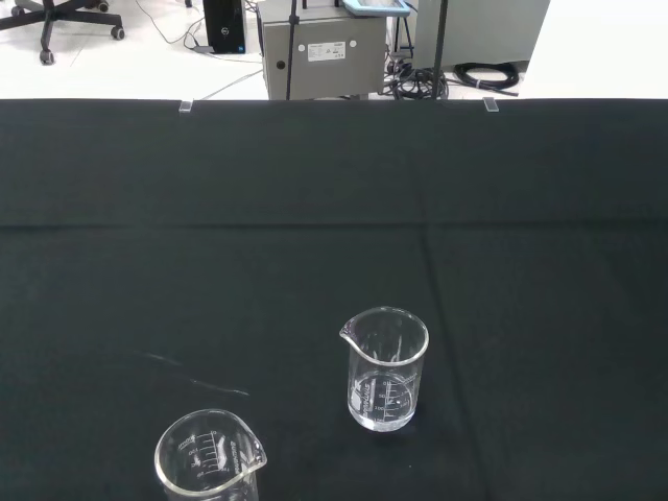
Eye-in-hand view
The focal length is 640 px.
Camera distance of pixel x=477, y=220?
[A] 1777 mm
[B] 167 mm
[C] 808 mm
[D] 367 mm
C
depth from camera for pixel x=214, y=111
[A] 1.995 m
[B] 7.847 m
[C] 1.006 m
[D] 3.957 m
C
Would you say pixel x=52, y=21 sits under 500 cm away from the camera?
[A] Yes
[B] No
A
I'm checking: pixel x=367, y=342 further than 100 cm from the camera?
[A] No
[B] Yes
A
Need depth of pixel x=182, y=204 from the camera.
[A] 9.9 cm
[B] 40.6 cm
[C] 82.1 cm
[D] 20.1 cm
C
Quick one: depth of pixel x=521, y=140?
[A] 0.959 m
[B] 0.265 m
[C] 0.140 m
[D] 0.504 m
A
